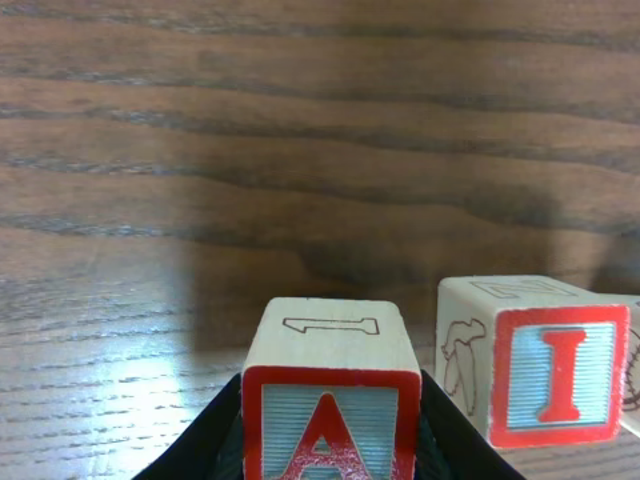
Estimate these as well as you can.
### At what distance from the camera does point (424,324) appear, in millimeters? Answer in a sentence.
The depth is 114 mm.

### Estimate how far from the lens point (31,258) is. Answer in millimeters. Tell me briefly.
102 mm.

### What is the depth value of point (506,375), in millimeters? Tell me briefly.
About 85 mm from the camera.

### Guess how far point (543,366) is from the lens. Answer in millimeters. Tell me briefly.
Maybe 86 mm.

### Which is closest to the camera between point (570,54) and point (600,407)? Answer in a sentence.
I'd say point (600,407).

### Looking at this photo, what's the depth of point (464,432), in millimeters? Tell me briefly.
Roughly 66 mm from the viewpoint.

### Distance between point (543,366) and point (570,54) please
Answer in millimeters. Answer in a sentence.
I get 79 mm.

